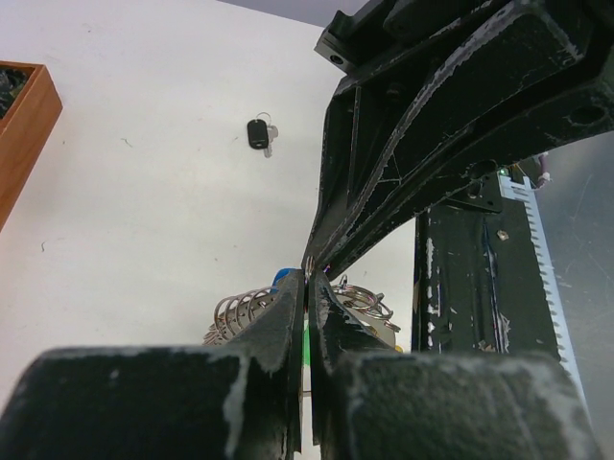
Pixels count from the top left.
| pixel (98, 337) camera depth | 0.262m. |
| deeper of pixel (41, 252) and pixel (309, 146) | Pixel (309, 146). |
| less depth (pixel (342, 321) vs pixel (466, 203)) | Pixel (342, 321). |
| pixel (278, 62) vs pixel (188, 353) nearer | Pixel (188, 353). |
